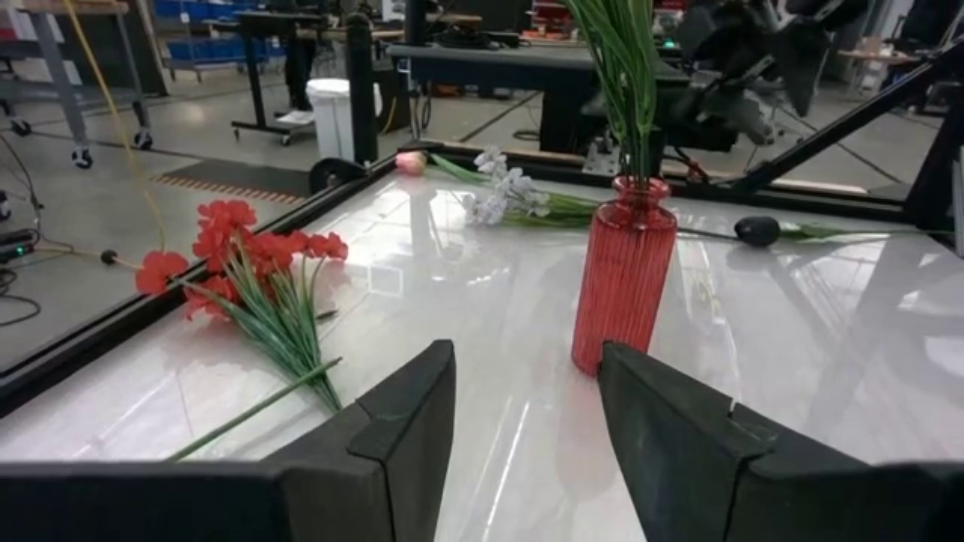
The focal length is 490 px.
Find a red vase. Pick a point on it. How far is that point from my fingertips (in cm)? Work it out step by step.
Where the fingertips would meet: at (531, 360), depth ≈ 11.0 cm
Red vase: at (634, 226), depth ≈ 29.9 cm
Forward = object depth - fingertip depth = 29.9 - 11.0 = 18.9 cm
Right of the fingertips ≈ 8.1 cm
Down from the fingertips ≈ -4.9 cm
Distance = √(forward² + right² + down²) = √(18.9² + 8.1² + (-4.9)²) = 21.1 cm
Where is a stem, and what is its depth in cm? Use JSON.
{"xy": [320, 371], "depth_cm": 31.6}
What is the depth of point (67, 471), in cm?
3.5
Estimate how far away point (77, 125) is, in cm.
347.7
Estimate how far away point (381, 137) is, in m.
3.465
